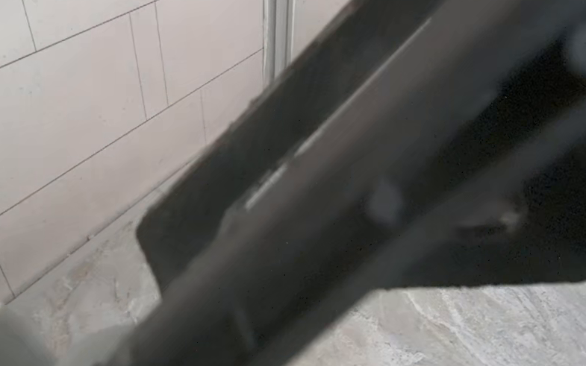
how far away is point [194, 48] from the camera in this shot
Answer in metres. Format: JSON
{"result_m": 0.615}

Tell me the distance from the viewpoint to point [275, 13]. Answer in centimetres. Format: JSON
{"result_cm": 72.3}

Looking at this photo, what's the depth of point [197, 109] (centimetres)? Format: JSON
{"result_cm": 66.2}

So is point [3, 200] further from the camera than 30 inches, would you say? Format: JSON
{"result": false}

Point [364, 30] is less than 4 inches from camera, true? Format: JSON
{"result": true}

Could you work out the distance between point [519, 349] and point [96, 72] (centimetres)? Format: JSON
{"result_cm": 47.3}

